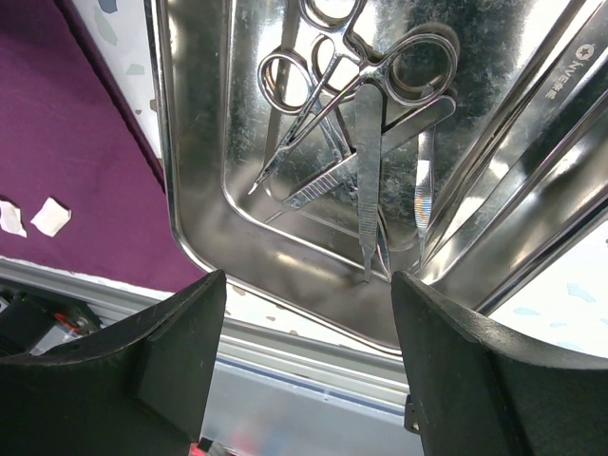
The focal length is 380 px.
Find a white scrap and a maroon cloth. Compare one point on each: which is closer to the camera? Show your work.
White scrap: at (53, 216), depth ≈ 33.5 cm
Maroon cloth: at (68, 147), depth ≈ 25.6 cm
Depths: 25.6 < 33.5
Answer: maroon cloth
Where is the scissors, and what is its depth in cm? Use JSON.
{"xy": [349, 47], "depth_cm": 14.3}
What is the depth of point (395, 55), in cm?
13.7
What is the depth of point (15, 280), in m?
0.497
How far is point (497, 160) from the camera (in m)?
0.154
